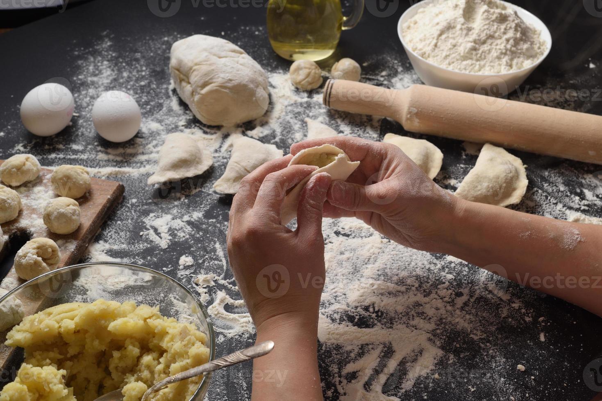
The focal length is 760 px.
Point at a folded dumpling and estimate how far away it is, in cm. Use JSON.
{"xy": [495, 179], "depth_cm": 74.8}
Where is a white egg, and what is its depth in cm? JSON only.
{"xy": [47, 109], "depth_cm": 78.6}
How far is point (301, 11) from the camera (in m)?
0.86
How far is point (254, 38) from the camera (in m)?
0.96
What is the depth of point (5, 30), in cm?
97.2
